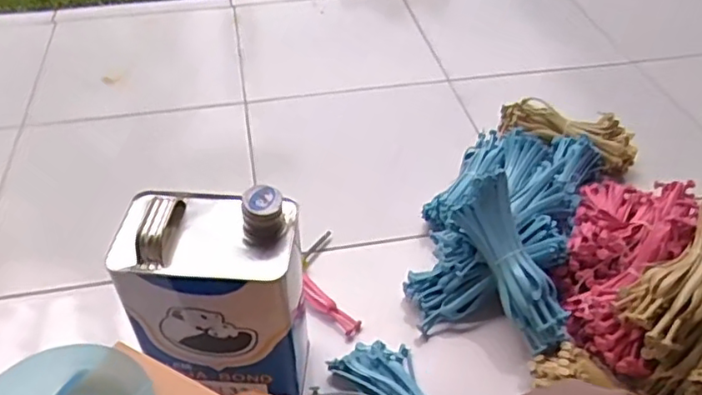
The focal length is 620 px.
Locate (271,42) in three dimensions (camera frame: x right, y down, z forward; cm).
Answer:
(-19.3, -37.8, 149.5)

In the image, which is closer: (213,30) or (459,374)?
(459,374)

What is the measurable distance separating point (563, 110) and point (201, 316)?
98.2 centimetres

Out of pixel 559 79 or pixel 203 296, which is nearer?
pixel 203 296

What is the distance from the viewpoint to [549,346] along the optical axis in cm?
70.6

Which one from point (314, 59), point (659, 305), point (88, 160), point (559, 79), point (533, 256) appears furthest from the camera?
point (314, 59)

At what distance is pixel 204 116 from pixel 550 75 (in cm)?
68.1

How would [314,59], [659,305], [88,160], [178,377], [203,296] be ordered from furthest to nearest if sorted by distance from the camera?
[314,59] > [88,160] > [659,305] > [203,296] > [178,377]

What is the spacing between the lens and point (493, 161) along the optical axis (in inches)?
35.93

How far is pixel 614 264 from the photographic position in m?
0.74

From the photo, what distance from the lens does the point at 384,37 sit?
1.47 metres

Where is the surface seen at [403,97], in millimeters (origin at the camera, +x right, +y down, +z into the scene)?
(101, -194, 1190)

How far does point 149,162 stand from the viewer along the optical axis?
54.67 inches

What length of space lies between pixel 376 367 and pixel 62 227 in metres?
1.11

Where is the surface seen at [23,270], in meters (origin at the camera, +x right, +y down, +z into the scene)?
(-0.840, 0.187, 1.580)

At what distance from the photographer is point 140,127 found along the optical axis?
1317mm

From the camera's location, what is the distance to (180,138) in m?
1.32

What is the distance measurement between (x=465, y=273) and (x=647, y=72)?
668 mm

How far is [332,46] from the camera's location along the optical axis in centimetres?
150.2

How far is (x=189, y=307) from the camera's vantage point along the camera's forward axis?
0.57m

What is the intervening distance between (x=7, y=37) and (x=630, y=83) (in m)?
1.29

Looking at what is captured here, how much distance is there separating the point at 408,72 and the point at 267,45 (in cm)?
35.8

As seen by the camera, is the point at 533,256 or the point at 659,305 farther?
the point at 533,256
